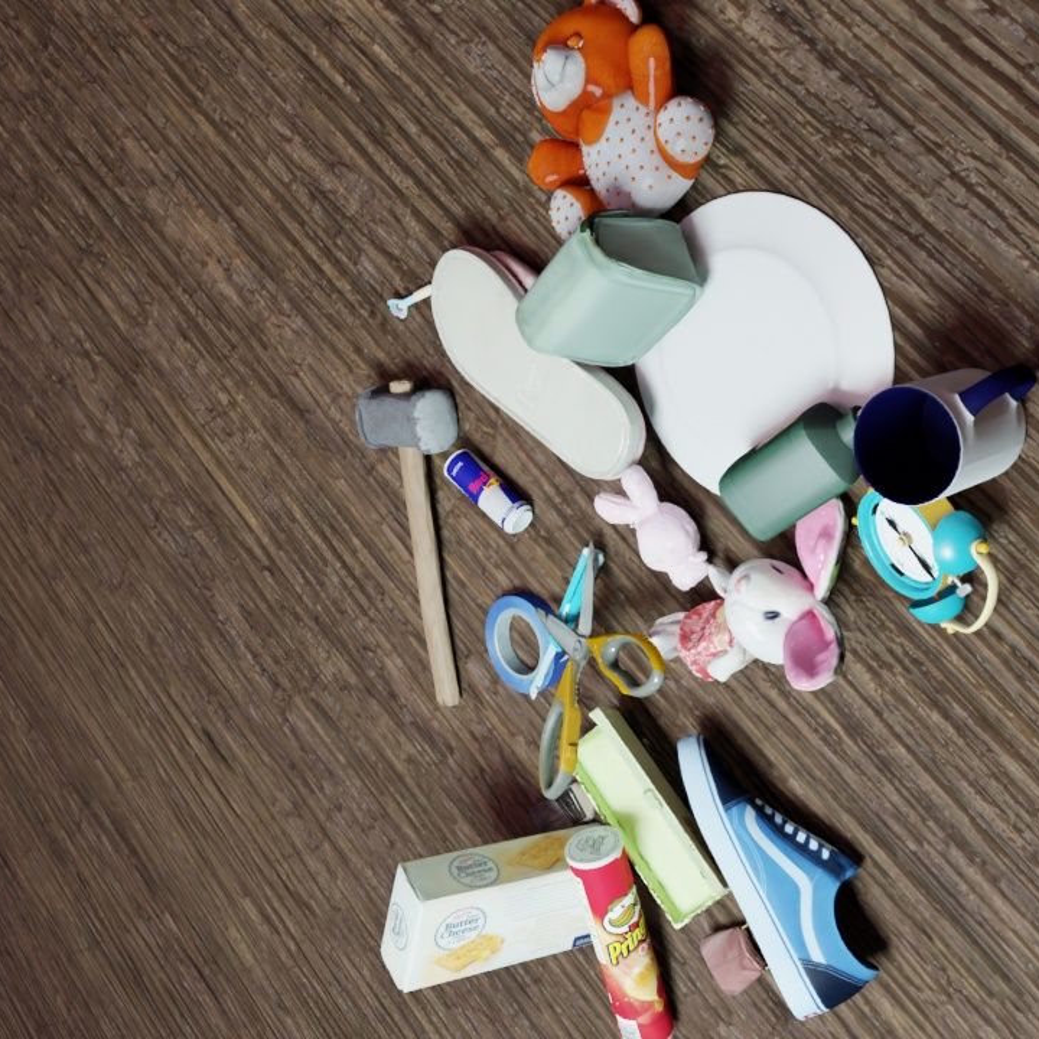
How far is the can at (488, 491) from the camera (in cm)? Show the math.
Edges: (449, 454), (527, 527)
Physical size across the view: about 9.8 cm
Apparent size = sqrt((527 - 449)^2 + (527 - 454)^2) = 107 px
Focal length: about 1320 px
Depth = focal length * physical size / apparent size = 1320 * 9.8 / 107 = 120.9 cm
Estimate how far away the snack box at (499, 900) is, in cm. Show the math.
Edges: (380, 945), (585, 899)
Physical size across the view: about 18.8 cm
Apparent size = sqrt((585 - 380)^2 + (945 - 899)^2) = 210 px
Depth = focal length * physical size / apparent size = 1320 * 18.8 / 210 = 118.2 cm
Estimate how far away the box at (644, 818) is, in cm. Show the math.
Edges: (589, 712), (712, 903)
Physical size across the view: about 19.8 cm
Apparent size = sqrt((712 - 589)^2 + (903 - 712)^2) = 227 px
Depth = focal length * physical size / apparent size = 1320 * 19.8 / 227 = 115.1 cm
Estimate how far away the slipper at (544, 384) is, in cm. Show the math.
Edges: (434, 268), (629, 466)
Physical size across the view: about 23.8 cm
Apparent size = sqrt((629 - 434)^2 + (466 - 268)^2) = 278 px
Depth = focal length * physical size / apparent size = 1320 * 23.8 / 278 = 113.0 cm
